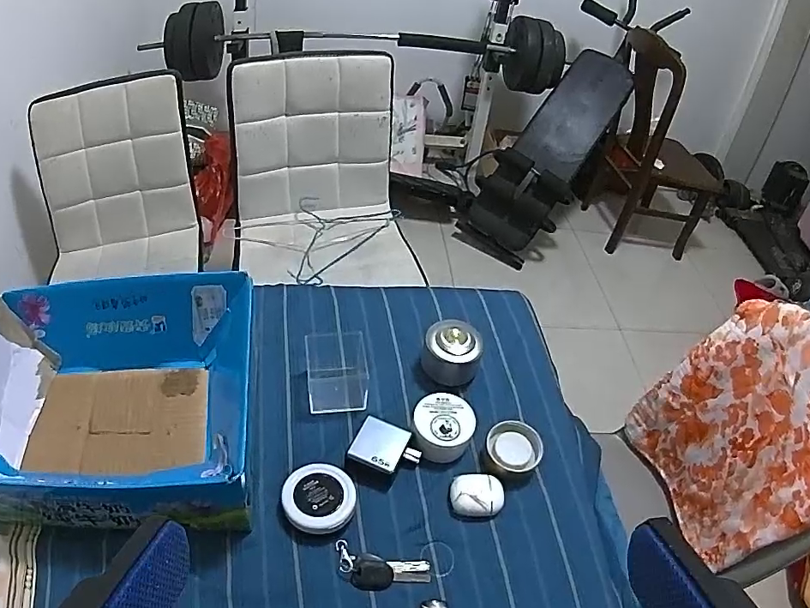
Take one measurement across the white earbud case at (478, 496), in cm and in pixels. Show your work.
Real size ≈ 5.7 cm
Endpoints: (449, 496), (504, 496)
Size in pixels = 504 − 449 = 55 px
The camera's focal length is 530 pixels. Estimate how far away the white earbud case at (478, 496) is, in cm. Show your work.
Depth = focal length × real size / size in pixels = 530 × 5.7 / 55 = 54.9 cm
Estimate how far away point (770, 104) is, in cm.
211.5
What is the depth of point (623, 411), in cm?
155.2
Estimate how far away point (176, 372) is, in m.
0.583
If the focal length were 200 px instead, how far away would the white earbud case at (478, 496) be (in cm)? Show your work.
Depth = focal length × real size / size in pixels = 200 × 5.7 / 55 = 20.7 cm
